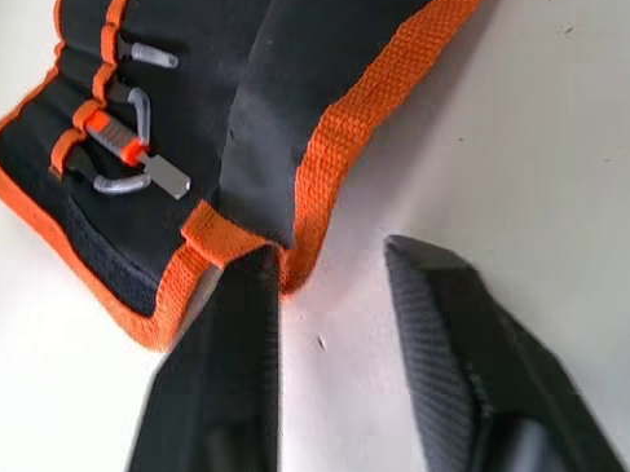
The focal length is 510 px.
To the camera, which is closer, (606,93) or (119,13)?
(606,93)

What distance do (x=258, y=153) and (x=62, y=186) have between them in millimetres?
106

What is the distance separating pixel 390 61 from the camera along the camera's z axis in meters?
0.099

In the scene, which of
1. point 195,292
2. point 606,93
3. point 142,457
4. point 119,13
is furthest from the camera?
point 119,13

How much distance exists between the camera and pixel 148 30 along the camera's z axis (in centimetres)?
16.7

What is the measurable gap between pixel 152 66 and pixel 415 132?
98 millimetres

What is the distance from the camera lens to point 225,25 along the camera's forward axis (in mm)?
143

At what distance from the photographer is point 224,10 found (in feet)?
0.472

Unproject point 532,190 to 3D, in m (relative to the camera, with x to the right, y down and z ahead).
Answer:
(0.041, -0.009, 0.096)

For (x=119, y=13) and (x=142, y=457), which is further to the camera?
(x=119, y=13)

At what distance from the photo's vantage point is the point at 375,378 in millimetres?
104

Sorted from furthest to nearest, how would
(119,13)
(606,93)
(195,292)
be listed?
1. (119,13)
2. (195,292)
3. (606,93)

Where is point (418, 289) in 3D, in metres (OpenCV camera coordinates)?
(0.016, 0.008, 0.082)

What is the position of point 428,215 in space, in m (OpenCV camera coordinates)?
(0.024, -0.005, 0.107)

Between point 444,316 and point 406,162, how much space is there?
50 mm

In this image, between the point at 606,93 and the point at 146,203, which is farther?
the point at 146,203

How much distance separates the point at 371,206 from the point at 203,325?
0.186 ft

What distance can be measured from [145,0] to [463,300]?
0.511 feet

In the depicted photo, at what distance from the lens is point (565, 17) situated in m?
0.098

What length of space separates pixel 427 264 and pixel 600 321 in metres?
0.031

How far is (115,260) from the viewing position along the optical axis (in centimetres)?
15.0

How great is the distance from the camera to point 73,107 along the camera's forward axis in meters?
0.187

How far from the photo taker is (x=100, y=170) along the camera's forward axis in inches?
6.75
